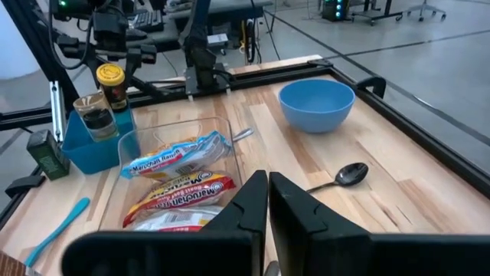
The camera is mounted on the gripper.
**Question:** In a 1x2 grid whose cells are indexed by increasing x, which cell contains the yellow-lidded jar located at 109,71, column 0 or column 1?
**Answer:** column 0

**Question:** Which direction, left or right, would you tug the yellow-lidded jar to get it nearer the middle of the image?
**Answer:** right

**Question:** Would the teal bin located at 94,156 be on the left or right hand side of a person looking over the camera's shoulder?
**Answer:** left

